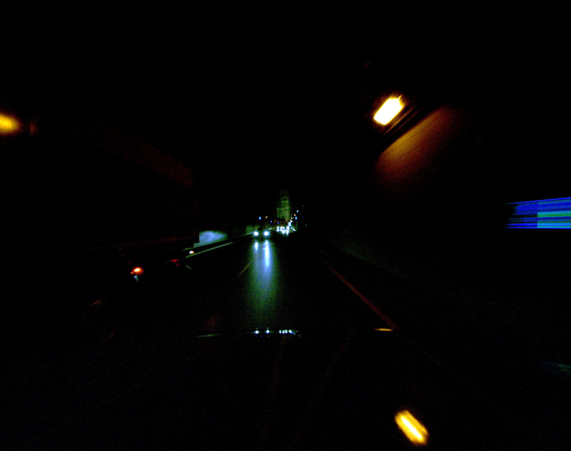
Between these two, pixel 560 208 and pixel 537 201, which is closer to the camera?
pixel 560 208

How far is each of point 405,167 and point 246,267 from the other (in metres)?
6.32

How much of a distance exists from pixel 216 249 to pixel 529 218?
14.6 metres

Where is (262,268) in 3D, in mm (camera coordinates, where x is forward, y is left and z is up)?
(7980, 960, -1612)

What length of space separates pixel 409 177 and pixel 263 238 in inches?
901

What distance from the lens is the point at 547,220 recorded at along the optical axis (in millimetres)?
2096

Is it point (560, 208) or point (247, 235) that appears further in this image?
point (247, 235)

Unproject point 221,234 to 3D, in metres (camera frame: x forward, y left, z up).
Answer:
(18.70, 6.12, -0.64)

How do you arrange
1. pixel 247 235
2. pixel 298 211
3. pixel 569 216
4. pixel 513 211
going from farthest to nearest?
pixel 298 211
pixel 247 235
pixel 513 211
pixel 569 216

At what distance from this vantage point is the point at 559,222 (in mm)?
2011

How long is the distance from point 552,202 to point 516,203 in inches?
12.9

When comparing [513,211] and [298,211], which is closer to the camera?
[513,211]

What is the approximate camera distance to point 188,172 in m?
4.48

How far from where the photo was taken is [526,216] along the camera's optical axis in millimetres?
2269

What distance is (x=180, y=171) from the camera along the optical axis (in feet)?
13.5

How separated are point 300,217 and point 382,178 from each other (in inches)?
1282

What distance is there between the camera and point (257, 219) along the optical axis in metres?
42.7

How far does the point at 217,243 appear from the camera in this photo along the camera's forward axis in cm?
1767

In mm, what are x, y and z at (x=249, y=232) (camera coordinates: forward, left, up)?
(33441, 6173, -771)

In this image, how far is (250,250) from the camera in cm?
1350

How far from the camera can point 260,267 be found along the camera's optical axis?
820cm

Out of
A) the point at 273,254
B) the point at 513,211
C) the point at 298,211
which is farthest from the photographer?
the point at 298,211

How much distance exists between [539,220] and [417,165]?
249 centimetres
